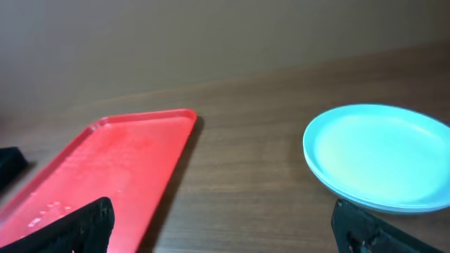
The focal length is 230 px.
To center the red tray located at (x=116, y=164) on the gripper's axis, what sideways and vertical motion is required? 20.4 cm left, then 17.3 cm down
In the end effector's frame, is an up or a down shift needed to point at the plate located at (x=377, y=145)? down
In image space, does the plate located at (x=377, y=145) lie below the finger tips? no
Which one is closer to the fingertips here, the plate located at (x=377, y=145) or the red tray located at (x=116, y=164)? plate
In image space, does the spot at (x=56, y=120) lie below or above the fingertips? above
